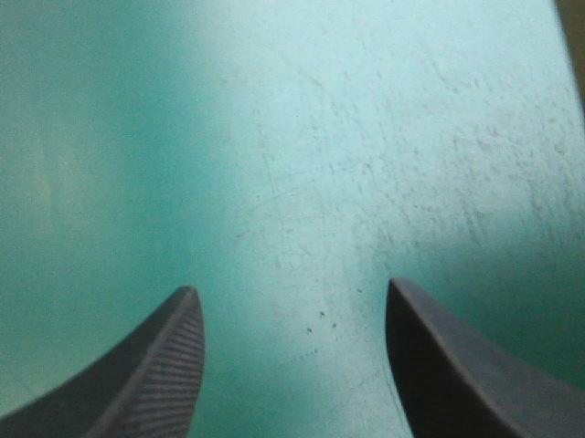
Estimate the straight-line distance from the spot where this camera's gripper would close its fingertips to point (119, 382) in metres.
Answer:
0.054

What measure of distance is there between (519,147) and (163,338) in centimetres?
34.0

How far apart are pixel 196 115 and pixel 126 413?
310 mm

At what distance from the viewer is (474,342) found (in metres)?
0.084

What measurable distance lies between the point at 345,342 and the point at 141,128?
22.1 cm

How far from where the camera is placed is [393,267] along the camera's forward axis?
316mm

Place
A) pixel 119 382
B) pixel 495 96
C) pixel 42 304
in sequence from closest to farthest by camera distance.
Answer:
1. pixel 119 382
2. pixel 42 304
3. pixel 495 96

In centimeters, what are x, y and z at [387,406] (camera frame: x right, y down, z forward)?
(6.1, 13.1, 28.4)

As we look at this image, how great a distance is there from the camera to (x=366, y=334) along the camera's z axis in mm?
300

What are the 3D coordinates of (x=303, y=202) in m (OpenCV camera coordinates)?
(0.011, 0.004, 0.333)

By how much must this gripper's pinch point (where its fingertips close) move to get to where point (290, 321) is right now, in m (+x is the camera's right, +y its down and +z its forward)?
(-0.001, 0.052, 0.181)

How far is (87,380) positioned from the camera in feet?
0.248

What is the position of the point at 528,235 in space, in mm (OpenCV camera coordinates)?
(172, 28, 328)

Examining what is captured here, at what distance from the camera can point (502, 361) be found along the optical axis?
0.078 m

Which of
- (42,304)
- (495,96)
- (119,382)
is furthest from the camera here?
(495,96)

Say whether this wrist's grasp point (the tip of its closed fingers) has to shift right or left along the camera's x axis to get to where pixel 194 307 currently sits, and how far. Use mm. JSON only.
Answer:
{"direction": "left", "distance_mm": 24}

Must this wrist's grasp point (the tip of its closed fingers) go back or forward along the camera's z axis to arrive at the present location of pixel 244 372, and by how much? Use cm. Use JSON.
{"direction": "forward", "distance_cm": 16.9}

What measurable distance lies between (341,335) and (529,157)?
0.200 m

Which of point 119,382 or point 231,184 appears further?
point 231,184

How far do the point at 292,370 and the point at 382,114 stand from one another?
204mm

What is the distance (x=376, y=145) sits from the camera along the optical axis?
351 mm

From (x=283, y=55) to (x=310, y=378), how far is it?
25.4 centimetres

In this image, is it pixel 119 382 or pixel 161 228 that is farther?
pixel 161 228

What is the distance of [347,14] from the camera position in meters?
0.399

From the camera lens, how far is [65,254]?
0.315 m

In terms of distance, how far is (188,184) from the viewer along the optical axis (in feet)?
1.103
